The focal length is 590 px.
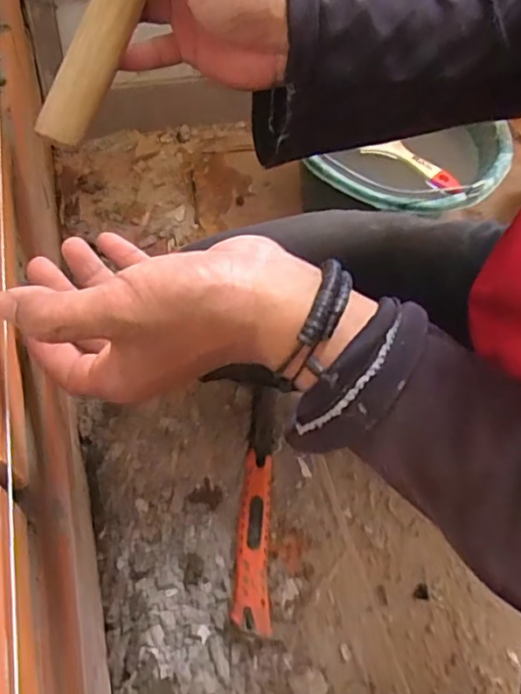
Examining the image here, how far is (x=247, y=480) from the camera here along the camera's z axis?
636 mm

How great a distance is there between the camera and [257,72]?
13.06 inches

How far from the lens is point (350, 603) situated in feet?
2.07

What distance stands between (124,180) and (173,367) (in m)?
0.60

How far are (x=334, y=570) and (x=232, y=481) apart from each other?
132mm

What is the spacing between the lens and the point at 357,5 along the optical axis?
0.31 m

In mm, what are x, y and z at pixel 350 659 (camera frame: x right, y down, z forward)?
(78, 278, 598)

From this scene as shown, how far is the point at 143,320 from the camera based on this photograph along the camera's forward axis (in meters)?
0.23

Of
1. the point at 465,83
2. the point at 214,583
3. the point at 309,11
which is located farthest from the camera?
the point at 214,583

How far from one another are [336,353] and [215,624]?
431 mm

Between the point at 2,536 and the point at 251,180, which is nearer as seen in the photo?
the point at 2,536

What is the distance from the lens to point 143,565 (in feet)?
1.95

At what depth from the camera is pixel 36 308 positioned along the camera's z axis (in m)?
0.23

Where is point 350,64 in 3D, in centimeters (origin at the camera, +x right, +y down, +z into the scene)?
(5.3, -16.7, 33.1)

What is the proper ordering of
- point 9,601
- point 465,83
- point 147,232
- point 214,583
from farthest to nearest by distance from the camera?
1. point 147,232
2. point 214,583
3. point 465,83
4. point 9,601

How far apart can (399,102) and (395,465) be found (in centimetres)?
22.5

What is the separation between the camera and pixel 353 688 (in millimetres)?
589

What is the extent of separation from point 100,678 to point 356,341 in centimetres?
40.8

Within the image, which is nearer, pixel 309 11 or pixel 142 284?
pixel 142 284

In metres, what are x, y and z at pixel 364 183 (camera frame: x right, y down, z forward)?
(0.108, -0.174, 0.611)

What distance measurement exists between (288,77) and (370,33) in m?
0.05

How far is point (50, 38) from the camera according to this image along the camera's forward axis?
2.101ft

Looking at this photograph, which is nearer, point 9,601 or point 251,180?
point 9,601
